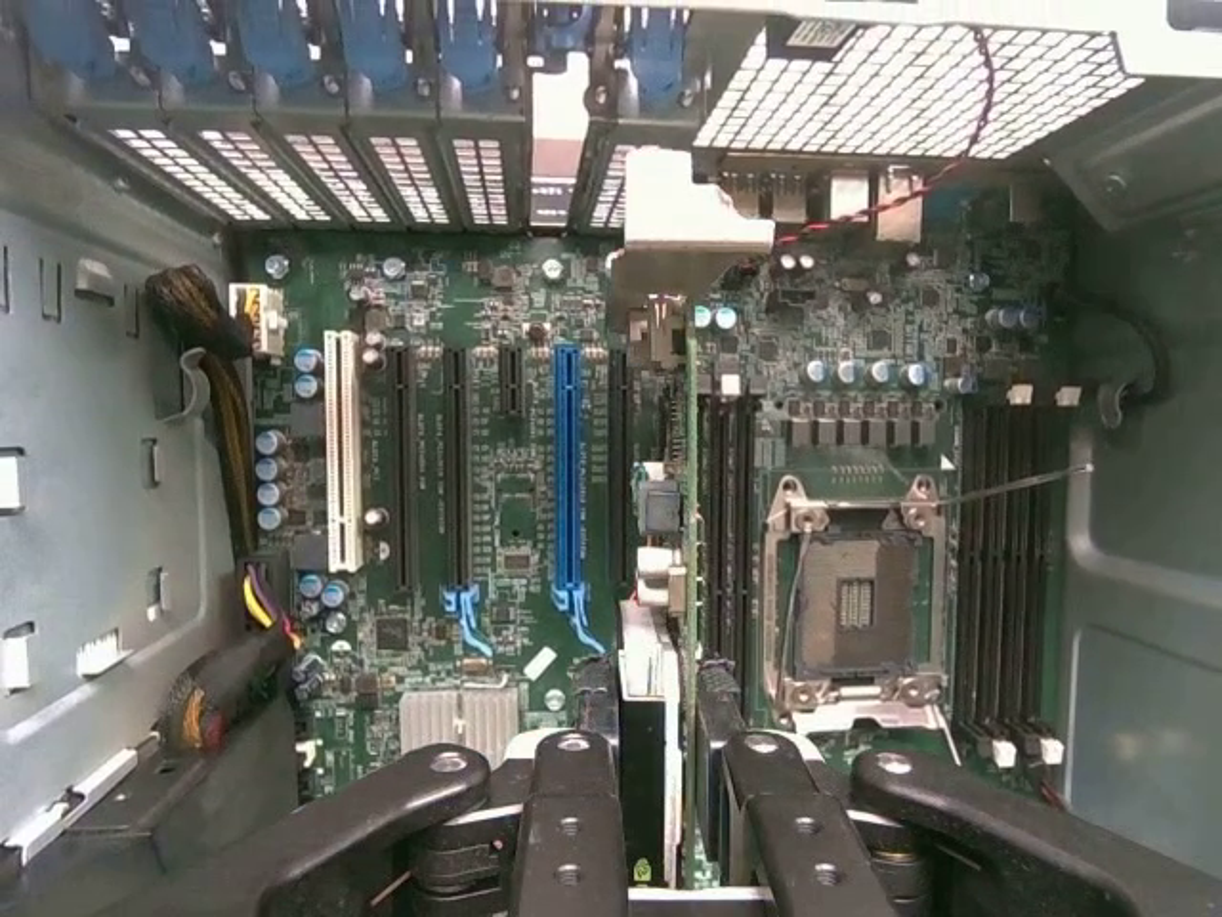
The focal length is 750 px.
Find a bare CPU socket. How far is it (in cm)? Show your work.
Pixel: (852, 595)
Opposite edges: (856, 535), (856, 673)
Apparent size = 673 - 535 = 138 px
Actual size ~ 5.6 cm
Distance from the camera = focal length * actual size / apparent size = 750 * 5.6 / 138 = 30.4 cm
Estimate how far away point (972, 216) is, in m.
0.297
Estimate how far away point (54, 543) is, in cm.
17.3
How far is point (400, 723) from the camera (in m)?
0.282
